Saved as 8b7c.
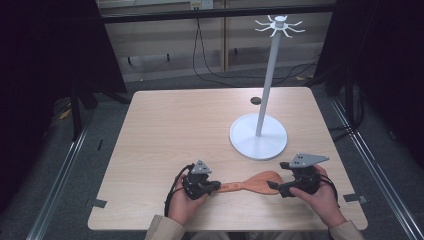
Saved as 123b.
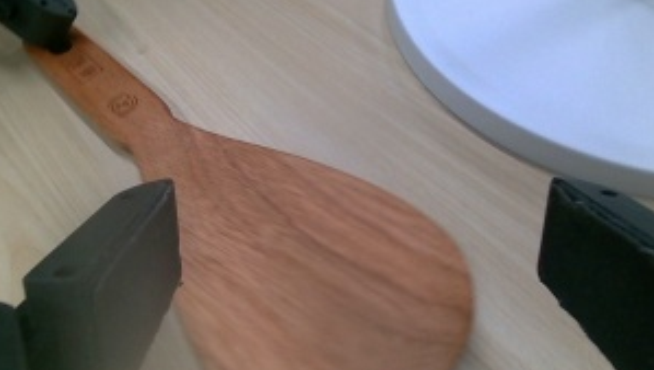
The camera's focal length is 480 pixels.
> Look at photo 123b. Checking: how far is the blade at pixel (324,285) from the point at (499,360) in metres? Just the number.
0.052
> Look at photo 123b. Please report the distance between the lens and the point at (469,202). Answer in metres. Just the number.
0.159
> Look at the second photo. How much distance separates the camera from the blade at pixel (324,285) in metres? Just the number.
0.130
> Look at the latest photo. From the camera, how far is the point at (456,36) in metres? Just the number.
0.189
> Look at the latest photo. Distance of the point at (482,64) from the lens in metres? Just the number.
0.179
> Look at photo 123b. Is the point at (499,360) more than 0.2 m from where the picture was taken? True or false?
False
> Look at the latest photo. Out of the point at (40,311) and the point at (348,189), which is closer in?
point at (40,311)
